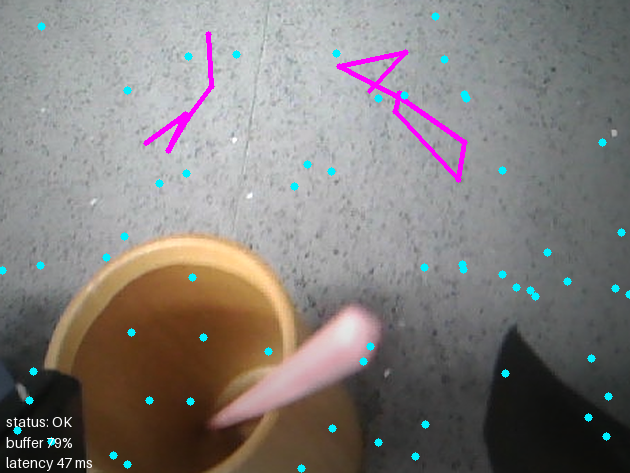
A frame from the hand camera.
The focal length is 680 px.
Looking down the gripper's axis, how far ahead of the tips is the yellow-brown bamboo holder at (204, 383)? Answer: 15.9 cm ahead.
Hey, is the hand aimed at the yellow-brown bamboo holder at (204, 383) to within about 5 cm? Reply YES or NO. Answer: NO
